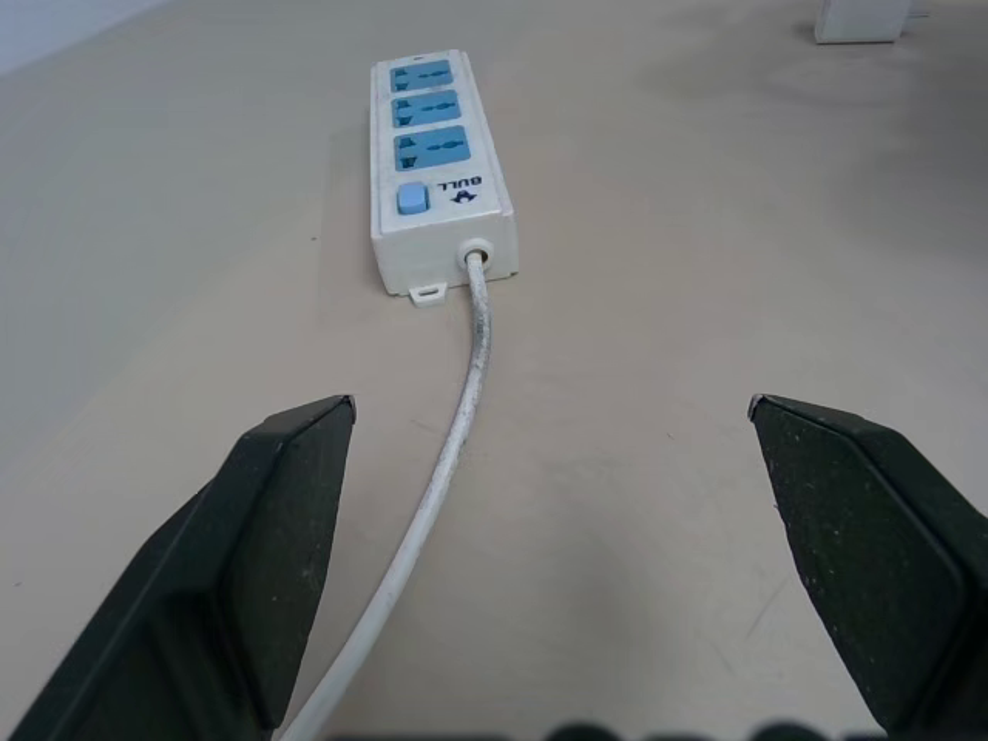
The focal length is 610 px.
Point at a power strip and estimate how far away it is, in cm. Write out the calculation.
Location: (440, 204)
Opposite edges: (372, 189), (498, 166)
Size in the image = √((498 - 372)² + (189 - 166)²) = 128 px
True size ≈ 5.2 cm
Distance from the camera = focal length · true size / size in the image = 610 · 5.2 / 128 = 24.8 cm
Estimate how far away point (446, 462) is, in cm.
19.4
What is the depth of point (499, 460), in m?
0.196
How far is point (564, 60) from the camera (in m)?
0.377
